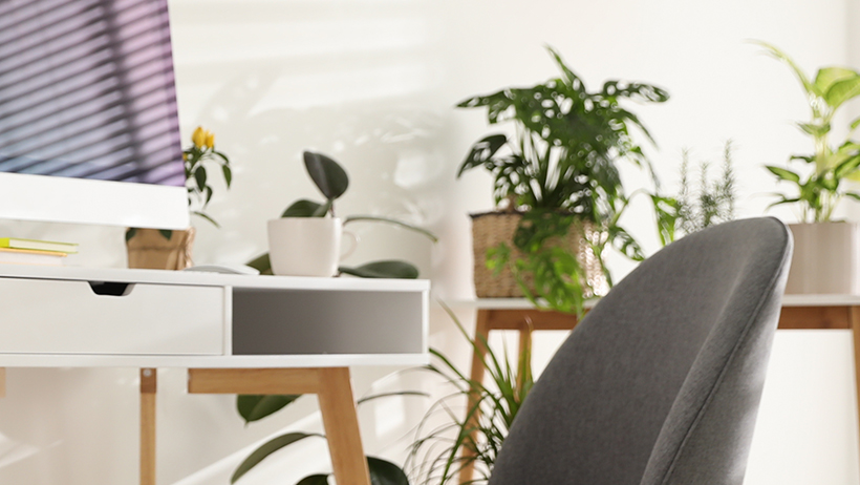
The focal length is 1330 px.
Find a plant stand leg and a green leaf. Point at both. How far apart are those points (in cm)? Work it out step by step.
Plant stand leg: at (524, 352), depth ≈ 219.4 cm
Green leaf: at (391, 222), depth ≈ 206.0 cm
Gap across the image ≈ 30.4 cm
Depth gap = 219.4 − 206.0 = 13.4 cm
Distance = √(gap across the image² + depth gap²) = √(30.4² + 13.4²) = 33.2 cm
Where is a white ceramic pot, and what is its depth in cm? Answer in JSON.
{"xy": [307, 246], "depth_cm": 187.3}
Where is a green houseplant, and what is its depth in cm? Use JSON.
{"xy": [560, 183], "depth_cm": 246.0}
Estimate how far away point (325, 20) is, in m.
2.41
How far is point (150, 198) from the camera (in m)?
1.73
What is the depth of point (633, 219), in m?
3.07
